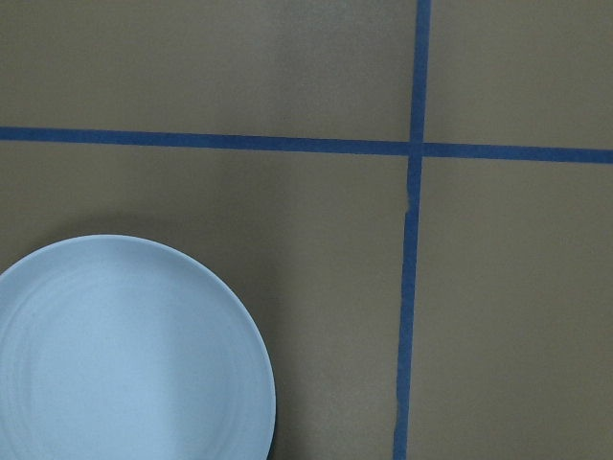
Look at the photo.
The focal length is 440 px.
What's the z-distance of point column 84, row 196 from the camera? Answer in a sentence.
Along the camera's viewing axis, point column 84, row 196 is 32.6 centimeters out.
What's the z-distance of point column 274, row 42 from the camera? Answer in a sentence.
Along the camera's viewing axis, point column 274, row 42 is 31.8 centimeters out.
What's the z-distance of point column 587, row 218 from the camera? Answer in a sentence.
Along the camera's viewing axis, point column 587, row 218 is 31.6 centimeters out.
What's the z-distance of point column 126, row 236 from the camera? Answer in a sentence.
Along the camera's viewing axis, point column 126, row 236 is 32.7 centimeters out.
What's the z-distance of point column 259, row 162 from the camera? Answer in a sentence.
Along the camera's viewing axis, point column 259, row 162 is 32.1 centimeters out.
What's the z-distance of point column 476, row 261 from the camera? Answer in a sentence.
Along the camera's viewing axis, point column 476, row 261 is 31.9 centimeters out.
